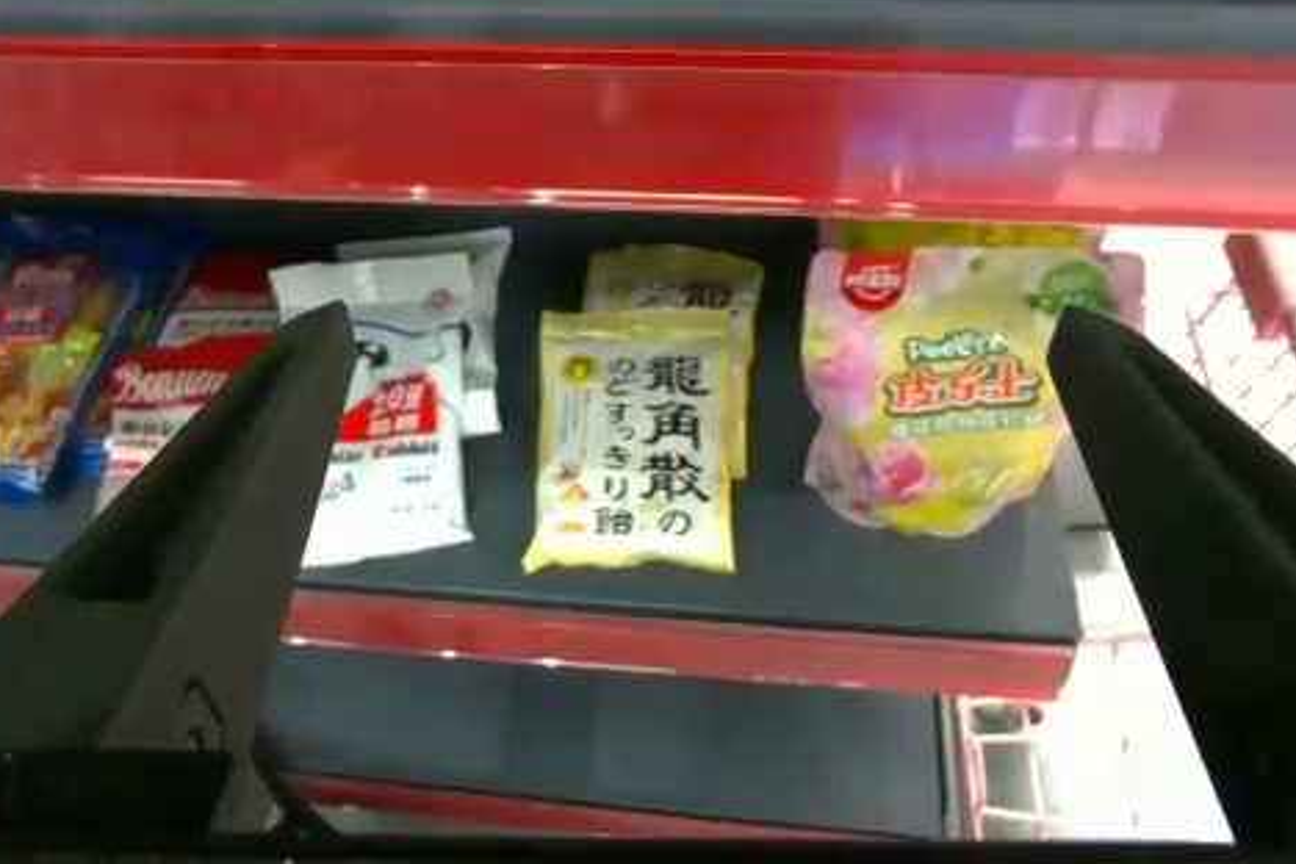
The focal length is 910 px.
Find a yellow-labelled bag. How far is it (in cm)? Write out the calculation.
Position in the image: (638, 444)
Edge pixels: (630, 314), (630, 566)
Apparent span = 566 − 314 = 252 px
True span ≈ 17.3 cm
Distance from the camera = focal length × true span ÷ apparent span = 910 × 17.3 ÷ 252 = 62.5 cm
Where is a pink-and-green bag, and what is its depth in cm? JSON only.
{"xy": [940, 394], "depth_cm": 49.6}
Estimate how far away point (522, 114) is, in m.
0.22
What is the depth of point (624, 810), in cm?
87.4
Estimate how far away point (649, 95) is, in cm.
21.5
